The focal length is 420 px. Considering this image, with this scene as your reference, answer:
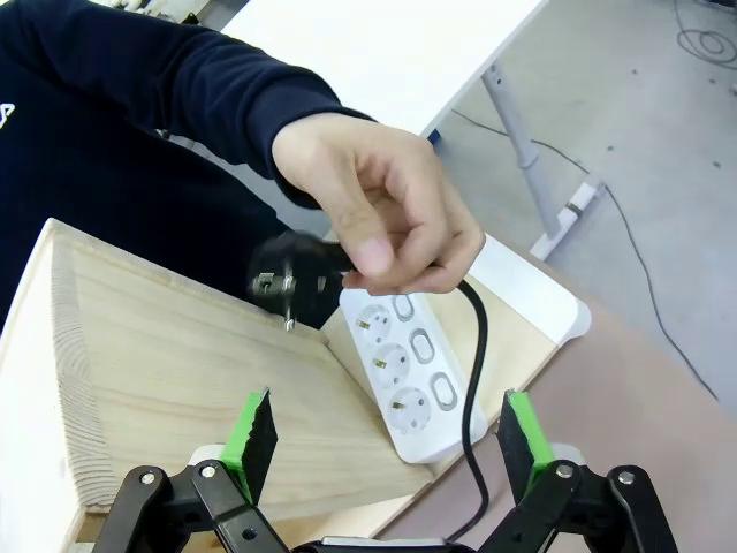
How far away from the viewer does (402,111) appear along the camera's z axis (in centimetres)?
60.9

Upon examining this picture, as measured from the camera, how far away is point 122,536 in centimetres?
6.5

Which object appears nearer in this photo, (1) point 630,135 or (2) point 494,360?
(2) point 494,360

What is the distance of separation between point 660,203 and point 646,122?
363mm

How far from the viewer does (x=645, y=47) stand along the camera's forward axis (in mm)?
1327

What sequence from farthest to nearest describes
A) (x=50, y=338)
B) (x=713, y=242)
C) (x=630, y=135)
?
(x=630, y=135) > (x=713, y=242) > (x=50, y=338)

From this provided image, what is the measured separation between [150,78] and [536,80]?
1.733m

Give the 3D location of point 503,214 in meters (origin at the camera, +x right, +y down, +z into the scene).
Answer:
(0.493, -0.261, 1.465)

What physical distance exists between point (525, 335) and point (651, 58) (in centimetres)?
177.2

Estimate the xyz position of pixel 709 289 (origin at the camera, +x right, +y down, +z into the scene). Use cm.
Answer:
(103.3, 1.1, 96.6)

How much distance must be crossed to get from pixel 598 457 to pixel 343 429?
22.4 cm

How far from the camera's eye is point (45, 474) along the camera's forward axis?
116 millimetres

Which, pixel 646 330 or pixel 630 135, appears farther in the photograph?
pixel 630 135

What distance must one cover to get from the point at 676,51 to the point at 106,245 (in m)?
2.053

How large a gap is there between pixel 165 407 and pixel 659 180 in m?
1.530

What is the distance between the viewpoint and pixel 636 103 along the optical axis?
1.288 m

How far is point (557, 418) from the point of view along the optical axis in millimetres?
338

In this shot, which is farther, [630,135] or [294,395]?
[630,135]

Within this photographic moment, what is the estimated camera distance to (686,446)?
26.4cm

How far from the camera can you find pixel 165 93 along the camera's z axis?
31.4cm

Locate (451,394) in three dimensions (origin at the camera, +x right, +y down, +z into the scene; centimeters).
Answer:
(6.3, 8.3, 30.8)

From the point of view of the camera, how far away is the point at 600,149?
132.0 cm

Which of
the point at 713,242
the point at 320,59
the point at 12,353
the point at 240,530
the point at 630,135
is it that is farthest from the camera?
the point at 630,135
